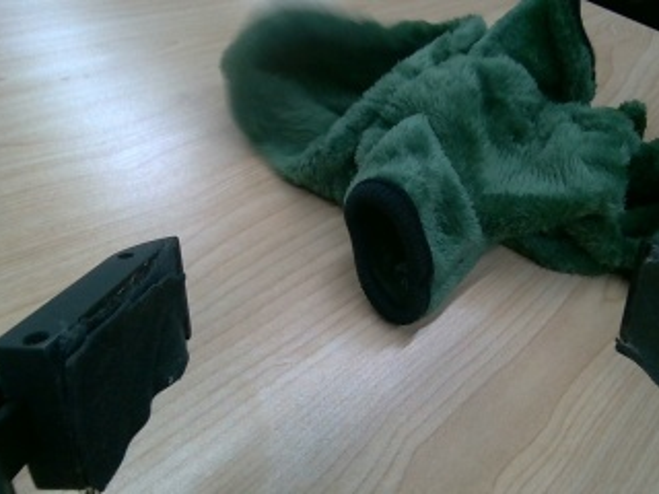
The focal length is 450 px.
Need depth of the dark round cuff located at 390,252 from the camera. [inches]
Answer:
6.6 inches
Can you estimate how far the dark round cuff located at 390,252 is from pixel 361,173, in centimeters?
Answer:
3.1 centimeters
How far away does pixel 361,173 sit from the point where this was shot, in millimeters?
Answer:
168 millimeters
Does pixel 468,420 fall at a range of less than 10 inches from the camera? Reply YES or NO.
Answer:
YES
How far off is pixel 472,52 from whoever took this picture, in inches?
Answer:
7.8 inches
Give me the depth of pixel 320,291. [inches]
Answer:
6.8 inches
